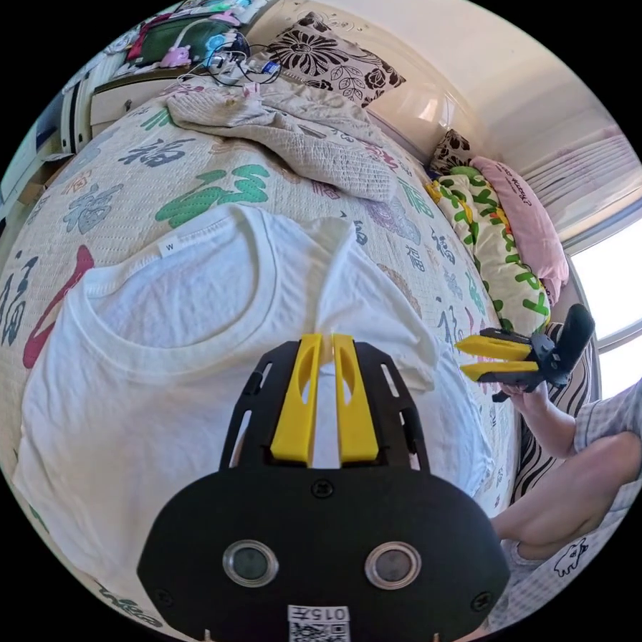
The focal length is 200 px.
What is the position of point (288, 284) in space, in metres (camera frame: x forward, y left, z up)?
(0.236, 0.039, 0.044)

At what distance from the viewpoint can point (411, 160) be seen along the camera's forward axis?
92.2 cm

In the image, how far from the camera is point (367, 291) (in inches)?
11.52

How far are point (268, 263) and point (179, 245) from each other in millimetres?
103

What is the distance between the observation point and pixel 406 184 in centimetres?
62.4

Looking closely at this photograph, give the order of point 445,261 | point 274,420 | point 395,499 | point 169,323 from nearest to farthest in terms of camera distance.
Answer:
1. point 395,499
2. point 274,420
3. point 169,323
4. point 445,261

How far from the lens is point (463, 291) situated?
52.4 centimetres

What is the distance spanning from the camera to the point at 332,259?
0.286 m

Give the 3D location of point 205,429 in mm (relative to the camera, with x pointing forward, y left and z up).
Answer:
(141, 100, -91)

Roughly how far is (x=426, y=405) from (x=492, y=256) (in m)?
0.956

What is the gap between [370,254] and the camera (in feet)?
1.103

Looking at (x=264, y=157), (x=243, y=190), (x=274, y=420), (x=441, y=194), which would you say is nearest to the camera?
(x=274, y=420)

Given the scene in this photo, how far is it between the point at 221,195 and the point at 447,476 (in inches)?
22.31

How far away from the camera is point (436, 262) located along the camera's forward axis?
48.5 centimetres

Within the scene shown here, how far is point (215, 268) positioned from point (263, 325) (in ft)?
0.260

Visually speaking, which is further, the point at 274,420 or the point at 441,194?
the point at 441,194

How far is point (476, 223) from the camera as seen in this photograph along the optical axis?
2.552 ft

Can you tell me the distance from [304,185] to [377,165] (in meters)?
0.178

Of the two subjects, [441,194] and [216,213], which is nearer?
[216,213]

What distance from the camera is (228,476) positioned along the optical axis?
0.045m

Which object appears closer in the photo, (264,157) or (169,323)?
(169,323)

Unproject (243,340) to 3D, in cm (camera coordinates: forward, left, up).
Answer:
(18.6, 7.5, -1.9)

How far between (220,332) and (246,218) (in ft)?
0.442
